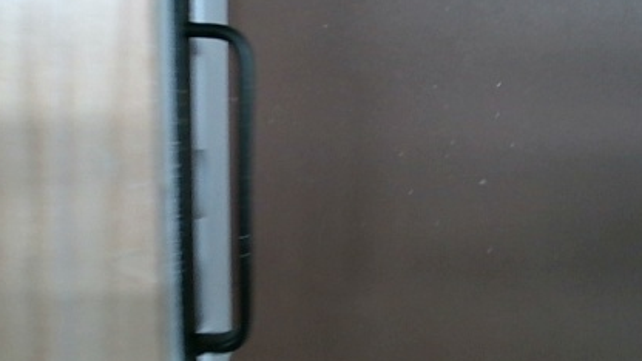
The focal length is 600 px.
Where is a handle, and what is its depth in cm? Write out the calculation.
Pixel: (199, 344)
Edges: (212, 23), (216, 352)
Apparent size = sqrt((216 - 212)^2 + (352 - 23)^2) = 329 px
Physical size ≈ 16.1 cm
Depth = focal length * physical size / apparent size = 600 * 16.1 / 329 = 29.4 cm
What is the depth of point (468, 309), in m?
0.46
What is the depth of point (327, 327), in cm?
47.6
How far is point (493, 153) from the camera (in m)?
0.43
